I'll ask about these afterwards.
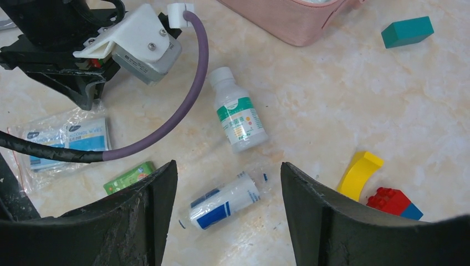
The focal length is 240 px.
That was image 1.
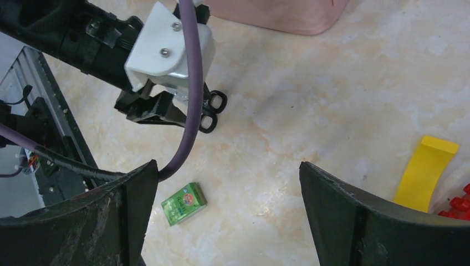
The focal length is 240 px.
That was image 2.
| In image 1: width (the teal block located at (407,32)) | 3.3 centimetres. |
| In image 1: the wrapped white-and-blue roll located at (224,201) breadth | 3.4 centimetres. |
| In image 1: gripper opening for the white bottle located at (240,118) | 4.3 centimetres. |
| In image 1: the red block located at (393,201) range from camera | 27.1 centimetres. |
